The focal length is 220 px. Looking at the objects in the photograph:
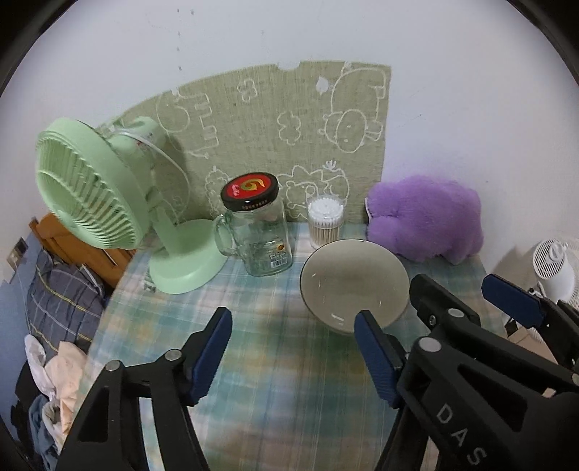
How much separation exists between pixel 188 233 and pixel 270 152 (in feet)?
0.71

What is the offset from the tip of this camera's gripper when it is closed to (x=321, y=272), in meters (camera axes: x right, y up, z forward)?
(0.037, 0.011, 0.138)

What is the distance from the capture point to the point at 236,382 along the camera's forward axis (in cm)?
23.5

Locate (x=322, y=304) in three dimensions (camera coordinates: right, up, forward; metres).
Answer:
(0.033, -0.056, 0.236)

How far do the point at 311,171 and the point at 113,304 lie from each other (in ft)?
1.46

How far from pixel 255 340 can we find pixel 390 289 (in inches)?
7.14

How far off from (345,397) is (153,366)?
22.3 cm

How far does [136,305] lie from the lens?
31.9 cm

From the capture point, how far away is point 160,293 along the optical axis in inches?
13.19

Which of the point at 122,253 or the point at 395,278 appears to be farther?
the point at 122,253

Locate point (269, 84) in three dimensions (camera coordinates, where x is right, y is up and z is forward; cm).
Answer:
(-3.1, 23.5, 24.5)

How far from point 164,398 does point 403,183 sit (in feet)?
1.22

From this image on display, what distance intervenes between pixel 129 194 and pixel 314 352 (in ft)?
0.89

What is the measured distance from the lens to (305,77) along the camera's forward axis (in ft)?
0.77

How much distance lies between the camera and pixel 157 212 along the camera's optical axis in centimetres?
29.0

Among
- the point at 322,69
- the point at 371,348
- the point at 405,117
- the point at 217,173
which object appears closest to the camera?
the point at 371,348

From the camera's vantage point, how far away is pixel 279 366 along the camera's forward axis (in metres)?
0.25

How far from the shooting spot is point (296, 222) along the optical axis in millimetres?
415

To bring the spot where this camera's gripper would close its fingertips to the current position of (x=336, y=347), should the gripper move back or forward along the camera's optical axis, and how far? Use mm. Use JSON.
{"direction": "forward", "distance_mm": 125}

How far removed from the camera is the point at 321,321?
210 millimetres

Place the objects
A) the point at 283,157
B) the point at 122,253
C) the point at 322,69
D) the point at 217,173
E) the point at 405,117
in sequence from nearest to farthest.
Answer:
the point at 322,69 < the point at 405,117 < the point at 283,157 < the point at 217,173 < the point at 122,253

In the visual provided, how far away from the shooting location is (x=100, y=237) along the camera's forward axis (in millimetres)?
186

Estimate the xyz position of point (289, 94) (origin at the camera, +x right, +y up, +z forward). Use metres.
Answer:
(-0.003, 0.222, 0.255)

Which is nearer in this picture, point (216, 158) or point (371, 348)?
point (371, 348)

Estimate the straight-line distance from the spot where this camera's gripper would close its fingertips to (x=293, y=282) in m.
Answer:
0.20

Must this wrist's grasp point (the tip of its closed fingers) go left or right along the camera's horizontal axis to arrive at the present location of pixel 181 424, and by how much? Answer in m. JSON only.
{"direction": "left", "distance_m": 0.030}

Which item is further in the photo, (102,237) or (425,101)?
(425,101)
